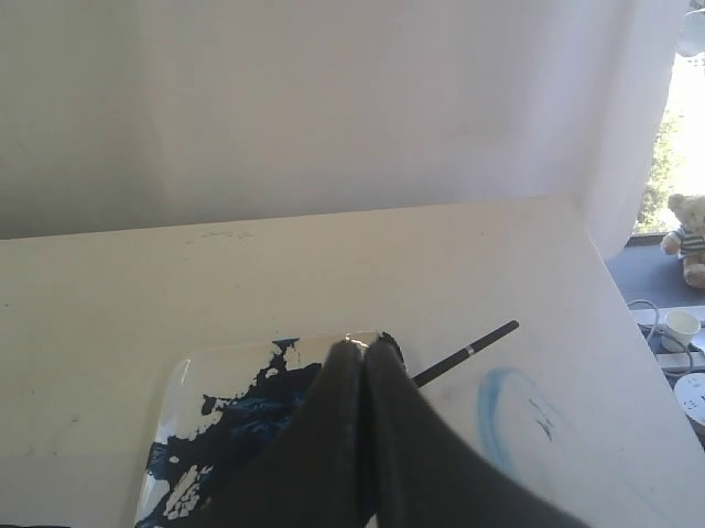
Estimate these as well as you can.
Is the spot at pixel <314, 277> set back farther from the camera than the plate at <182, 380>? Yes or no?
Yes.

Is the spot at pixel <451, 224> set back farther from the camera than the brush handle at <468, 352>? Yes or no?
Yes.

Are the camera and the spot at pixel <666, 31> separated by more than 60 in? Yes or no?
No.

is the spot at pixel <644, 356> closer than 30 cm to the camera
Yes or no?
No.

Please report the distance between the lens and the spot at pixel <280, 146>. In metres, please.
0.780 m.

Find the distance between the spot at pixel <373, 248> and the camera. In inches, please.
27.3 in.

